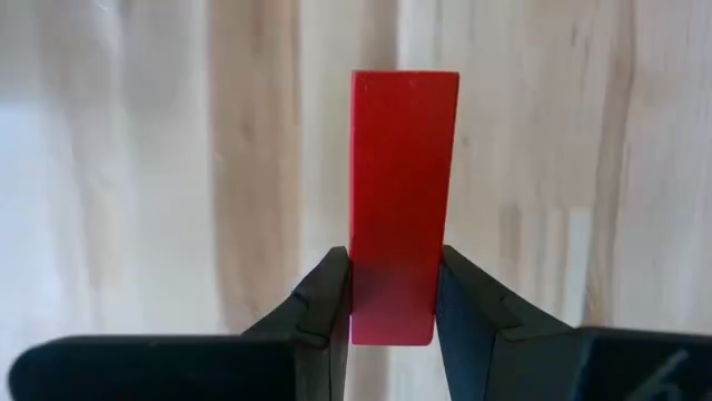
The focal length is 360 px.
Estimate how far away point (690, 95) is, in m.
0.15
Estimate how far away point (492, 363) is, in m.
0.06
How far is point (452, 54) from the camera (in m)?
0.16
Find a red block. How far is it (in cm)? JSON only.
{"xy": [404, 100], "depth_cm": 8.2}
